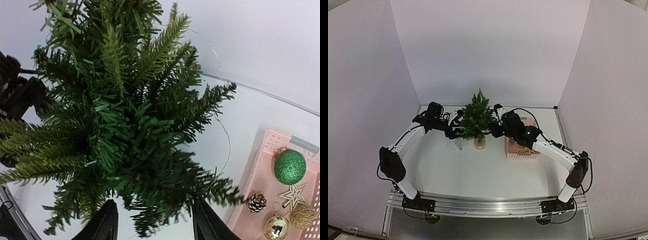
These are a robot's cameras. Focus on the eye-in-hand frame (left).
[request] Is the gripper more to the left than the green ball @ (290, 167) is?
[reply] Yes
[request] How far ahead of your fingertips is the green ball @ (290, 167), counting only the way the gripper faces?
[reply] About 13.6 centimeters
